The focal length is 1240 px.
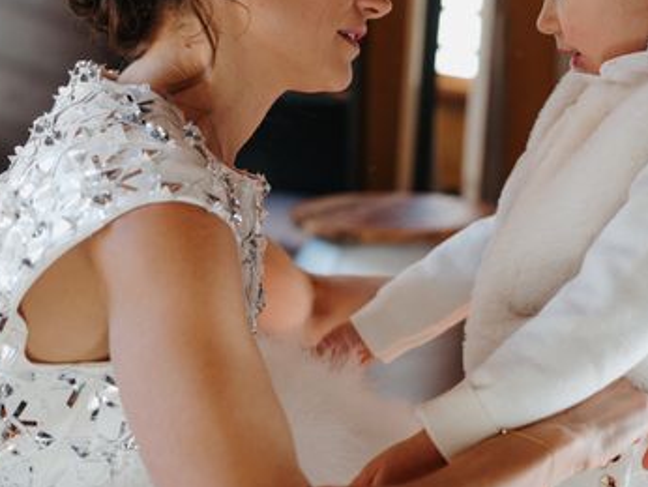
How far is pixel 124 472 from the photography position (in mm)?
1247

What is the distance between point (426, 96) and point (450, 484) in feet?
13.0

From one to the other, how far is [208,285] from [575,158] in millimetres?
555

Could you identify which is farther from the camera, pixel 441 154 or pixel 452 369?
pixel 441 154

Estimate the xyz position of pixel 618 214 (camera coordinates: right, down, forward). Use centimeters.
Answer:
(30, -3, 126)

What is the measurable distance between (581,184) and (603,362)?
24 centimetres

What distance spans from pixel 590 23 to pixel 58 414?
2.41 feet

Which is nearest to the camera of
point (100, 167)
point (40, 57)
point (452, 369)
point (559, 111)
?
point (100, 167)

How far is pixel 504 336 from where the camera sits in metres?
1.41

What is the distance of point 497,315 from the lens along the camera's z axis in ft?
4.67

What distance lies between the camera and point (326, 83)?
1375 mm

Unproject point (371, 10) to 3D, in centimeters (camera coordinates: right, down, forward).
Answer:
(5, -26, 136)

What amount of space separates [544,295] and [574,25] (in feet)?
1.05

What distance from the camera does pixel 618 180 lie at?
1.34 meters

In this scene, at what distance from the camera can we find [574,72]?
1562 millimetres

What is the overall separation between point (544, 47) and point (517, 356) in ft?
12.7

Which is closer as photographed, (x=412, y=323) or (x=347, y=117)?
(x=412, y=323)

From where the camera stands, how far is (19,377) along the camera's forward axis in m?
1.21

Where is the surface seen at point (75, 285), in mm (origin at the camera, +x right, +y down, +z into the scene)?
(-224, 38, 1144)

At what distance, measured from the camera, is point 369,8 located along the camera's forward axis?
135cm

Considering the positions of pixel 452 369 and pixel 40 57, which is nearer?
pixel 452 369

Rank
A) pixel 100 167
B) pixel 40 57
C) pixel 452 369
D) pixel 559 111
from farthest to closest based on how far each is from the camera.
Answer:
pixel 40 57, pixel 452 369, pixel 559 111, pixel 100 167

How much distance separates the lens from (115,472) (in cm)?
125
